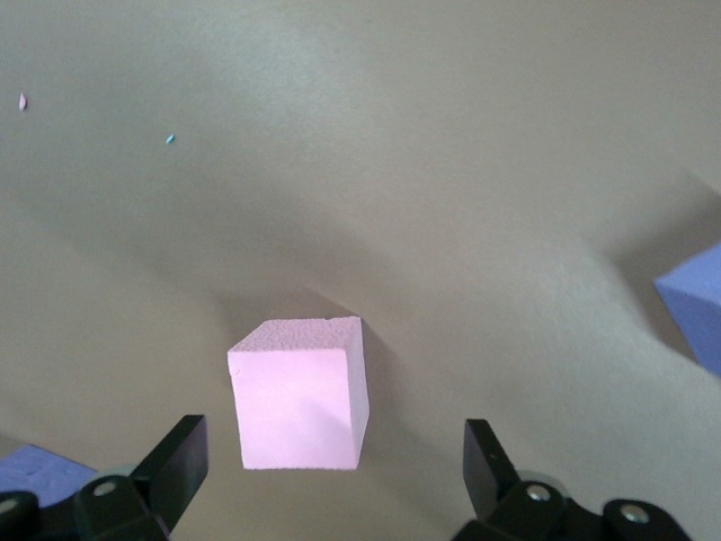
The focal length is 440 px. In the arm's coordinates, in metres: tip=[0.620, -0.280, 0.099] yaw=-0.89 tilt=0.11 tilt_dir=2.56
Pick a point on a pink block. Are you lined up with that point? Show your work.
Pink block: at (296, 369)
Where the gripper would land: (353, 390)
Error right in the image: about -0.026 m
Error up in the image: about 0.012 m
Image right, in the arm's axes = (cos(yaw), sin(yaw)) = (cos(-0.89), sin(-0.89)) = (0.629, -0.777)
Image up, in the arm's axes = (-sin(yaw), cos(yaw)) = (0.777, 0.629)
Move = error right * image right + error up * image up = -0.026 * (0.629, -0.777) + 0.012 * (0.777, 0.629) = (-0.007, 0.028) m
New position = tip + move = (0.620, -0.280) + (-0.007, 0.028) = (0.613, -0.252) m
Length of the move = sqrt((-0.007)^2 + 0.028^2) = 0.029 m
Lined up (within 0.02 m)? 0.029 >= 0.02, so no
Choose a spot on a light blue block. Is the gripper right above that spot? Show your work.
Light blue block: at (690, 290)
Where the gripper would land: (353, 390)
Error right in the image: about 0.164 m
Error up in the image: about 0.045 m
Image right, in the arm's axes = (cos(yaw), sin(yaw)) = (cos(-0.89), sin(-0.89)) = (0.629, -0.777)
Image up, in the arm's axes = (-sin(yaw), cos(yaw)) = (0.777, 0.629)
Move = error right * image right + error up * image up = 0.164 * (0.629, -0.777) + 0.045 * (0.777, 0.629) = (0.138, -0.099) m
New position = tip + move = (0.620, -0.280) + (0.138, -0.099) = (0.758, -0.379) m
Length of the move = sqrt(0.138^2 + (-0.099)^2) = 0.170 m
Lined up (within 0.02 m)? 0.170 >= 0.02, so no
